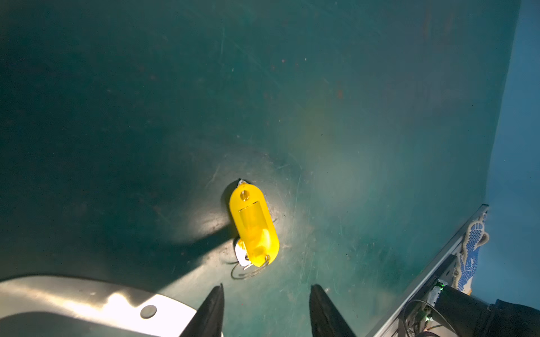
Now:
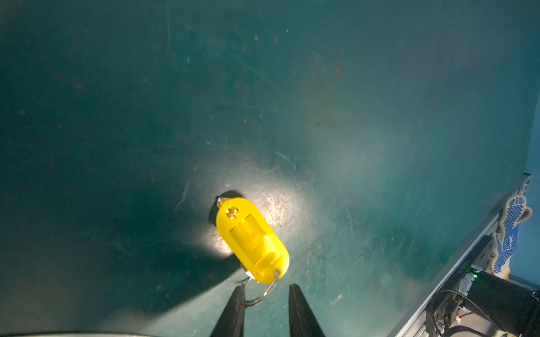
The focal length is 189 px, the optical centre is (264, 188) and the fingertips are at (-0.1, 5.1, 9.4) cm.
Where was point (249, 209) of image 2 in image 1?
[258, 196]
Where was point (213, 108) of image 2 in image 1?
[245, 109]
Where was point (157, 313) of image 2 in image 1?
[177, 277]
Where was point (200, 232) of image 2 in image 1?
[219, 209]
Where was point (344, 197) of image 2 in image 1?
[336, 200]
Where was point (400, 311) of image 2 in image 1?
[376, 316]
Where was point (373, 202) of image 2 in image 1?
[359, 208]
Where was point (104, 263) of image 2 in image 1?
[145, 223]
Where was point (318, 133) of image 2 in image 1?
[320, 142]
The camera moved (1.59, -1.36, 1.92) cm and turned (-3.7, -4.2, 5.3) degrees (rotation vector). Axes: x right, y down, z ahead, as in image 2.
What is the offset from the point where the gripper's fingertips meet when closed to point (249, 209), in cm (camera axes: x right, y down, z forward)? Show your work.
Match in image 1: (258, 196)
Lens distortion: small
Without the rotation = (258, 196) rotated by (3.7, 4.2, -5.3) degrees = (272, 184)
Shift in y = 184 − 209 = -25 px
Pixels from centre = 184 − 188 = -4 px
Depth = (focal length × move down − pixels from centre × move ahead) ÷ shift = (189 × (-1.36) − (-4) × 1.92) ÷ (-25) = (-257.04 − (-7.68)) ÷ (-25) = -249.36 ÷ (-25) = 10.0 cm
Right of the camera = (x − centre x) × depth ÷ focal length = (249 − 264) × 10.0 ÷ 189 = -0.8 cm
Down from the camera = (y − centre y) × depth ÷ focal length = (209 − 188) × 10.0 ÷ 189 = 1.1 cm
Offset = (right, down, depth) − fingertips = (-0.8, 1.1, 10.0) − (-0.1, 5.1, 9.4) = (-0.7, -4.0, 0.6) cm
Between the fingers? no
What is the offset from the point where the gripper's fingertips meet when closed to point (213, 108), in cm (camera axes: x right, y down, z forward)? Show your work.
Match in image 1: (245, 109)
Lens distortion: small
Without the rotation = (245, 109) rotated by (3.7, 4.2, -5.3) degrees = (251, 96)
Shift in x = 251 − 213 = 38 px
Pixels from centre = 251 − 264 = -13 px
Depth = (focal length × move right − pixels from centre × move ahead) ÷ shift = (189 × 1.59 − (-13) × 1.92) ÷ 38 = (300.51 − (-24.96)) ÷ 38 = 325.47 ÷ 38 = 8.6 cm
Right of the camera ≈ -2.3 cm
Down from the camera ≈ -3.4 cm
Offset = (right, down, depth) − fingertips = (-2.3, -3.4, 8.6) − (-0.1, 5.1, 9.4) = (-2.2, -8.5, -0.8) cm
Between the fingers? no
